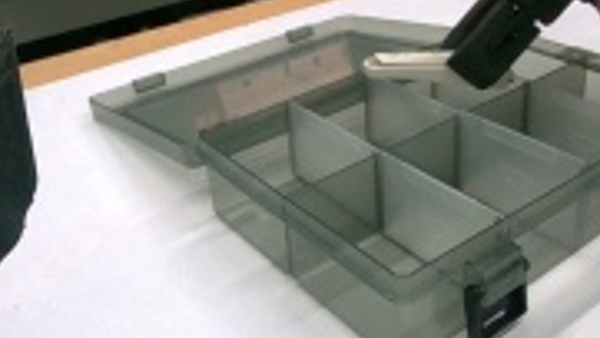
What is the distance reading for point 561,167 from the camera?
0.920 feet

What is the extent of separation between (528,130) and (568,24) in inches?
8.59

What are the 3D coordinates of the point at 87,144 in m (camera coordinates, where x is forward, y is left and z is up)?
(0.407, 0.117, 0.015)

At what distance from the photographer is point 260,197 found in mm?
274

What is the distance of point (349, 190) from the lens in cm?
29.6

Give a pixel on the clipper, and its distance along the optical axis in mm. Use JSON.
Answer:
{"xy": [402, 64], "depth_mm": 336}

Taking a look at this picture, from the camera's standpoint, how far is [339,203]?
0.974ft

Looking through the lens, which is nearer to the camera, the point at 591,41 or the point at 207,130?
the point at 207,130

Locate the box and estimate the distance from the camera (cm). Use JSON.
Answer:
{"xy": [346, 280], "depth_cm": 25.7}

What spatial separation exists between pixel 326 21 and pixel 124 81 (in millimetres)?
153

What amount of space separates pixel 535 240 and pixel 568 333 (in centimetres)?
3.4

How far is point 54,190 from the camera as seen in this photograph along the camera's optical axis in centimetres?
36.7

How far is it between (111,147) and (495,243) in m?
0.235

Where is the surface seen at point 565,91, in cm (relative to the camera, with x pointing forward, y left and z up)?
(35.4, -13.3, 3.9)

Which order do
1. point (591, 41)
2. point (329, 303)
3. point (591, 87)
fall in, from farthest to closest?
point (591, 41)
point (591, 87)
point (329, 303)

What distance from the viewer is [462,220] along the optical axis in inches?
10.40

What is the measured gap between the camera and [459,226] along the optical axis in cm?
26.7

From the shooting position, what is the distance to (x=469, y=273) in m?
0.238

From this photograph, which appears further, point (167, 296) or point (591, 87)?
point (591, 87)
